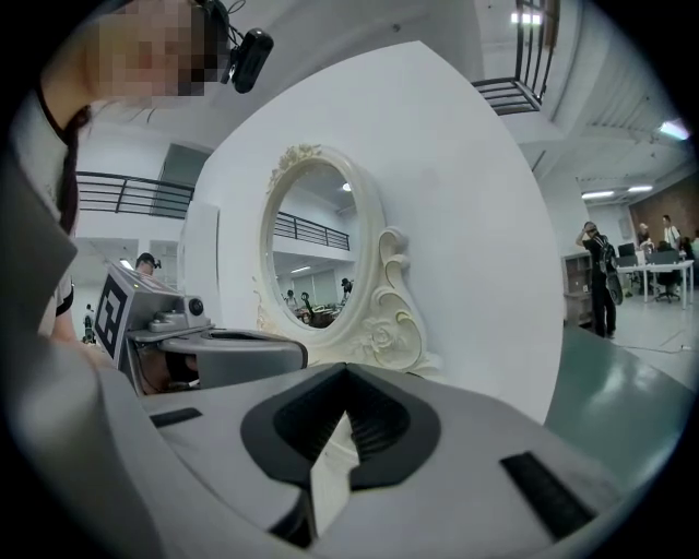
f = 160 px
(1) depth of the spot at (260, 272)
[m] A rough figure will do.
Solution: Its depth is about 0.59 m.
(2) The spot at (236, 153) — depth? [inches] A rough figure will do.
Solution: About 38 in.
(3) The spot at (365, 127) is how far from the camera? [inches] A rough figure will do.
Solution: Around 16 in.
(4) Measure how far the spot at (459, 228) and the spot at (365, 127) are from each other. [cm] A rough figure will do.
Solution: 41 cm or so.
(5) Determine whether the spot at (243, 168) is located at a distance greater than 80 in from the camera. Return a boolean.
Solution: false
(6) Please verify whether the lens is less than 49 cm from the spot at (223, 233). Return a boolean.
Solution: false
